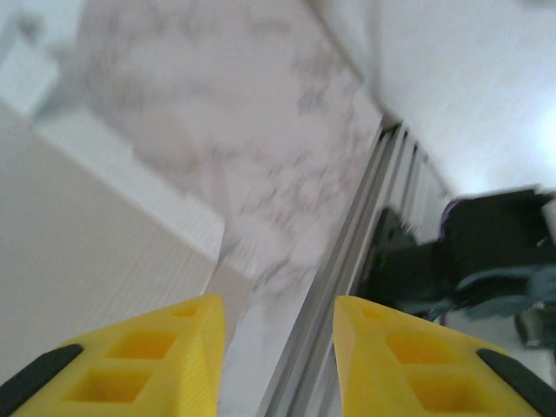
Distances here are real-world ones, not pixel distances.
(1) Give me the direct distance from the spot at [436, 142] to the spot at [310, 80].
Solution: 28.2 cm
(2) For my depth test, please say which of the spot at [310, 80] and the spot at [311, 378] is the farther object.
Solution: the spot at [310, 80]
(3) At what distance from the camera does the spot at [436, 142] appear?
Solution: 56.0 cm
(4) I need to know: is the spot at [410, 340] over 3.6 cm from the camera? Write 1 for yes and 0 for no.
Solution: 1
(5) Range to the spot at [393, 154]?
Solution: 48.9 cm
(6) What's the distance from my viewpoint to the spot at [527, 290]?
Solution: 23.6 cm
